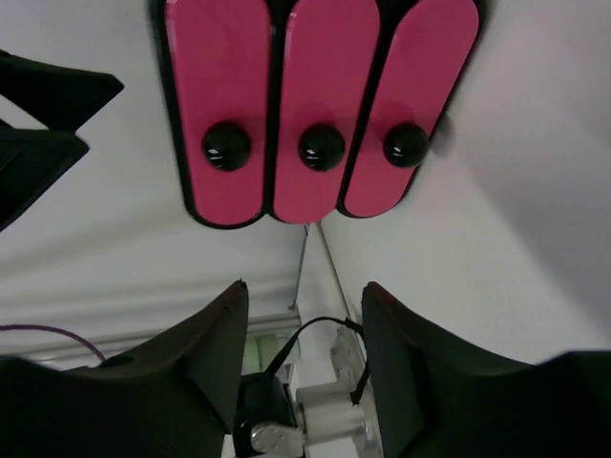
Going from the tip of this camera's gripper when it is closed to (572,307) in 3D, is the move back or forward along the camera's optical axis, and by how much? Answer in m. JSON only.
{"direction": "forward", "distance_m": 0.028}

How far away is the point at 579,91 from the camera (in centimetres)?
16.5

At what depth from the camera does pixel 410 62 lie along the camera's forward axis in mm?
220

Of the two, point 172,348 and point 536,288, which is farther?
point 536,288

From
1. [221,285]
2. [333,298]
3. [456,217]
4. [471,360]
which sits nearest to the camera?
[471,360]

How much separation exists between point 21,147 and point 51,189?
416 millimetres

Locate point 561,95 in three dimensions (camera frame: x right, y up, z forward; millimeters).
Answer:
(117, 64, 173)

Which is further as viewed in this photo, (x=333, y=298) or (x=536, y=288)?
(x=333, y=298)

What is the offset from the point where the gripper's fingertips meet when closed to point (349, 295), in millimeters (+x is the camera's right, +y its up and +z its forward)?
(53, -60, 352)

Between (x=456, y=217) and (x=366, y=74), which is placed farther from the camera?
(x=456, y=217)

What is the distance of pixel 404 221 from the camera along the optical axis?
13.17 inches

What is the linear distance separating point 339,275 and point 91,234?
1.438 feet

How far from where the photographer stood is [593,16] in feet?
0.512

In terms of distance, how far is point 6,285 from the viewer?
0.697m

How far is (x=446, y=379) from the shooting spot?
0.189 feet

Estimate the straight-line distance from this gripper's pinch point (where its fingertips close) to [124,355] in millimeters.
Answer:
80

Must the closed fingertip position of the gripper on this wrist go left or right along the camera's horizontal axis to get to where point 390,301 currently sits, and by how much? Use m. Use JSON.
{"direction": "right", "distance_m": 0.027}

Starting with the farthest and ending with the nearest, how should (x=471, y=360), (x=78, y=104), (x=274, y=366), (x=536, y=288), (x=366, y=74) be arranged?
(x=274, y=366) → (x=78, y=104) → (x=366, y=74) → (x=536, y=288) → (x=471, y=360)

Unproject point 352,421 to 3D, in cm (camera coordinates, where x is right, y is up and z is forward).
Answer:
(4.8, -22.2, 44.2)

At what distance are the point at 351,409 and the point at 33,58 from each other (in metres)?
0.555

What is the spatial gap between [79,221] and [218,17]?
1.844 ft

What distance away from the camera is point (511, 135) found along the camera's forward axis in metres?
0.206

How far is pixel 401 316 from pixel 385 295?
0.021m

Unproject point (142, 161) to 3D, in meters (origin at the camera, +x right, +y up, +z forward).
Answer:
(-0.254, 0.108, 0.560)

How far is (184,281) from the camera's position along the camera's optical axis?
0.793 metres

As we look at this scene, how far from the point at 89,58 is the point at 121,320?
1.962ft

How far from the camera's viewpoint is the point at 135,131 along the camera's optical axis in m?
0.522
